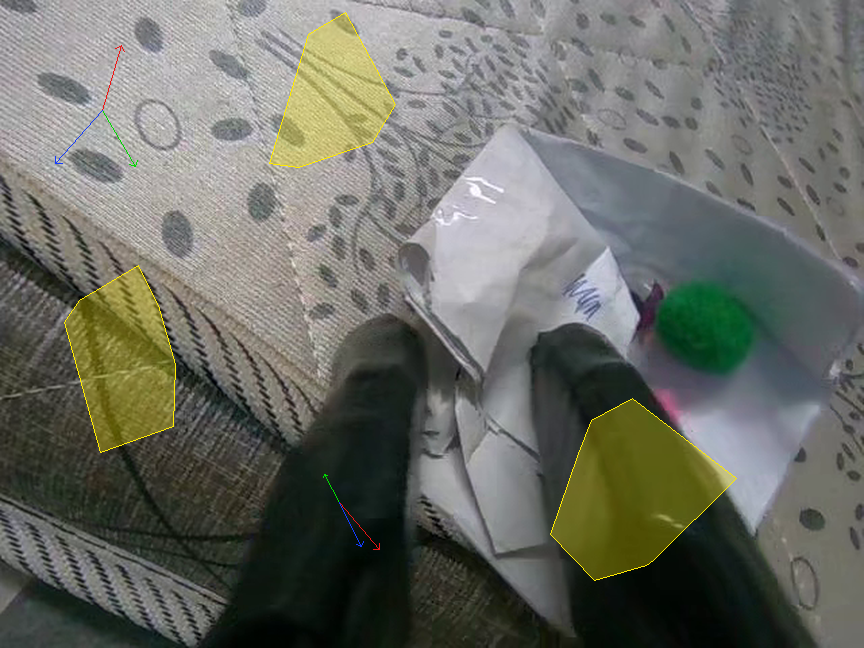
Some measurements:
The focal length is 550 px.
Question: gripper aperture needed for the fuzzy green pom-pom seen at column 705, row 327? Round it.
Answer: Approx. 0.02 metres

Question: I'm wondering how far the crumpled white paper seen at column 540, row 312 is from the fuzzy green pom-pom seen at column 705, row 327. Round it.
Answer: Approx. 0.03 metres

